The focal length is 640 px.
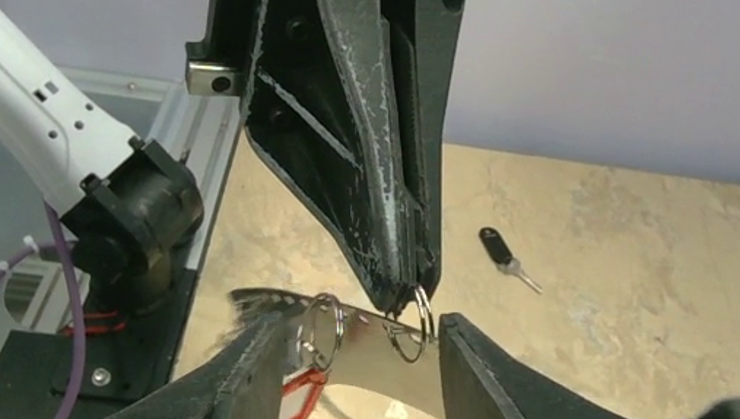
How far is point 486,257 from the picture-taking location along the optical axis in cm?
63.6

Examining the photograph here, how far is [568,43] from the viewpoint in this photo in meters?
0.69

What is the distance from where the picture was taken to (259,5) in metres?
0.18

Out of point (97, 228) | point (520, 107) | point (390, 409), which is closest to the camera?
point (97, 228)

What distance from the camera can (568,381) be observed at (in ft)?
1.81

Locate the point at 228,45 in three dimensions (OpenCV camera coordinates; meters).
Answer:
(-0.044, -0.050, 0.194)

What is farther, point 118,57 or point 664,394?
point 118,57

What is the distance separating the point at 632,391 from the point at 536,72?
35.4 centimetres

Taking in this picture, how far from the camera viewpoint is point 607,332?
23.42 inches

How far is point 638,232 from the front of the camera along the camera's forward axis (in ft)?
2.27

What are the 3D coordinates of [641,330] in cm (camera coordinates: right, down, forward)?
(25.7, 11.5, 60.1)

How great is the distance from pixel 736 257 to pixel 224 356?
2.363 ft

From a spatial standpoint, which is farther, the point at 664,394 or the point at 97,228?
the point at 664,394

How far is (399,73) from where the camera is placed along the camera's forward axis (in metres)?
0.16

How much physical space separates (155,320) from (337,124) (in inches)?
15.97

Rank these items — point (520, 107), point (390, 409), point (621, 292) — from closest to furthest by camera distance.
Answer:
point (390, 409), point (621, 292), point (520, 107)

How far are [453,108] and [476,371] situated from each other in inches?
26.55

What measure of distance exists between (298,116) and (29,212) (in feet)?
1.62

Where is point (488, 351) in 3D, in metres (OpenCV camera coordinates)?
(0.020, 0.024, 0.109)

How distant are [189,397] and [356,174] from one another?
85 mm

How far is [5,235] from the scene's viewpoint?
1.842ft

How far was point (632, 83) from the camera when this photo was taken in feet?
2.36

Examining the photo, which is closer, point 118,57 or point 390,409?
point 390,409
